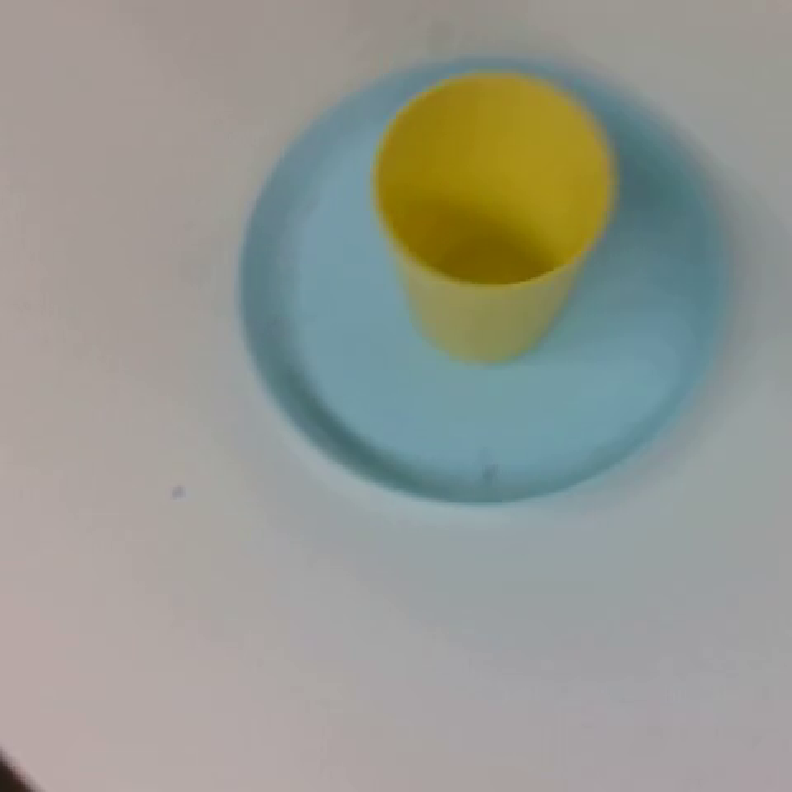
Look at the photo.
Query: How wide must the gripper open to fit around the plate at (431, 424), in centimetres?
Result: 20.3 cm.
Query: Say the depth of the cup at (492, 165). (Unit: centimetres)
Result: 38.6 cm.
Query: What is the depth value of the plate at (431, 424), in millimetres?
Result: 405 mm.
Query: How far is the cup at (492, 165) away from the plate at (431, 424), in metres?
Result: 0.106 m.
